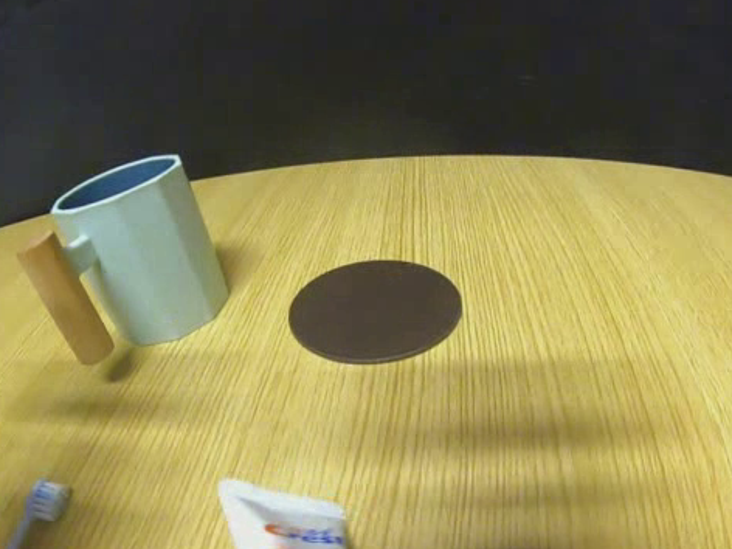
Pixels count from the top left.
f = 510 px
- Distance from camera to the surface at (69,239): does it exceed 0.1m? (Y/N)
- Y
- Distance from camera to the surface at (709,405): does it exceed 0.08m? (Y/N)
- Y
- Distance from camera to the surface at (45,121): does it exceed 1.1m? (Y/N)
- N
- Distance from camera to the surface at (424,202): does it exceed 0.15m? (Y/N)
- Y
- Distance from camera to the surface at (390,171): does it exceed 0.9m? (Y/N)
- N
